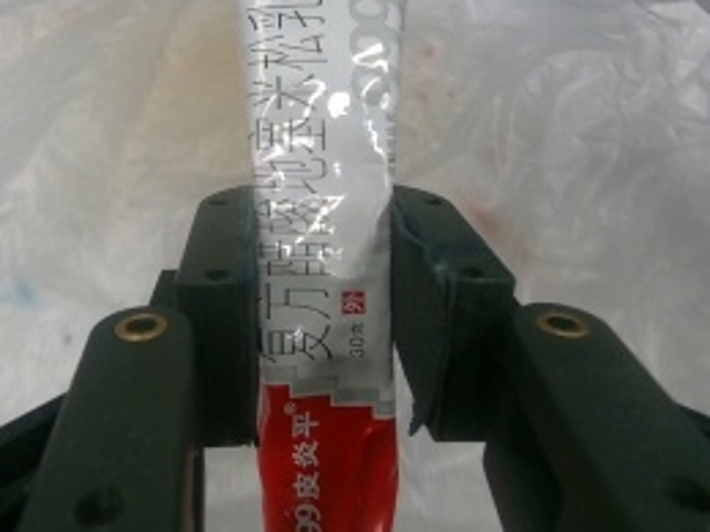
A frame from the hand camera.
Measured from the camera, the farther of the red-and-silver ointment tube seen at <326, 263> and the spot at pixel <55, 135> is the spot at pixel <55, 135>.
In the comparison between the spot at pixel <662, 315> and the spot at pixel <23, 347>, the closer to the camera is the spot at pixel <23, 347>.
Looking at the spot at pixel <173, 315> and the spot at pixel <700, 285>, the camera sits closer to the spot at pixel <173, 315>.
